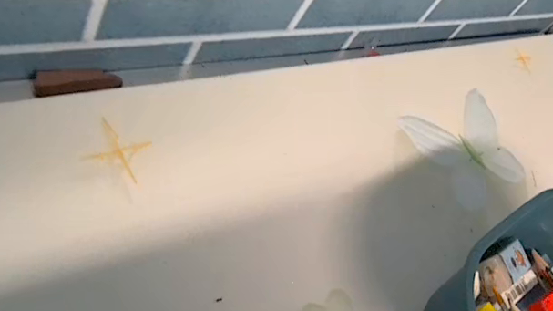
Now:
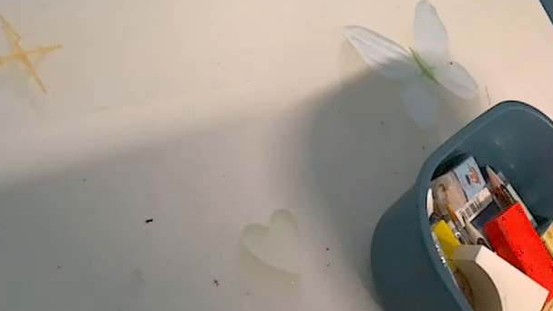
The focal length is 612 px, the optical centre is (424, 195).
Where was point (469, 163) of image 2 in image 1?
[515, 246]
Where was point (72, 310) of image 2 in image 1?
out of view
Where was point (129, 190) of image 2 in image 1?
[203, 271]
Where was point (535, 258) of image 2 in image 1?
out of view
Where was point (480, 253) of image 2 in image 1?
out of view
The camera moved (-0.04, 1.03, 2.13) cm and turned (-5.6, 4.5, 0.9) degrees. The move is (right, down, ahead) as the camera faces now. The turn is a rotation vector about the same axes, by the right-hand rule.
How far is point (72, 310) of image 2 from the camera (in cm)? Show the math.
Same point in image 1: out of view, so can't triangulate
Depth ≈ 24.8 cm
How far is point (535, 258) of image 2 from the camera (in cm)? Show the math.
Same point in image 1: out of view, so can't triangulate
Depth ≈ 39.4 cm
